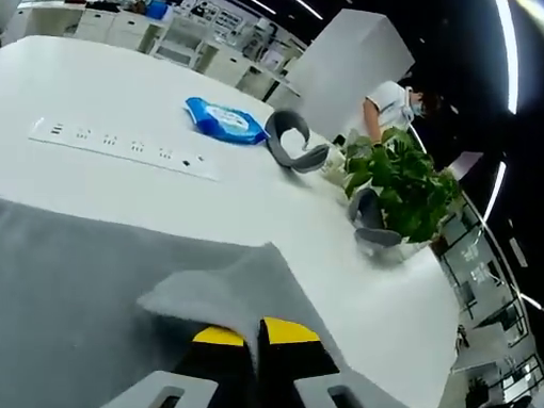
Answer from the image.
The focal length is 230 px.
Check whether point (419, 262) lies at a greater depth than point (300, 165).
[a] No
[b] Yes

b

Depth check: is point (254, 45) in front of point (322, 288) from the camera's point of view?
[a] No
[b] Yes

a

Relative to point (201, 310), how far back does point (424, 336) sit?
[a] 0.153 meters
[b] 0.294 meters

b

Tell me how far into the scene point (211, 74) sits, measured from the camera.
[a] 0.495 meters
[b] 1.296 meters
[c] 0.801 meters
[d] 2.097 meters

d

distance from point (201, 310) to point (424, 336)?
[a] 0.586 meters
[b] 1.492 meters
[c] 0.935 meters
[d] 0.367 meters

a

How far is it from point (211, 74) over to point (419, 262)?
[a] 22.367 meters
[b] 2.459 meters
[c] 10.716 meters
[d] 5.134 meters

b

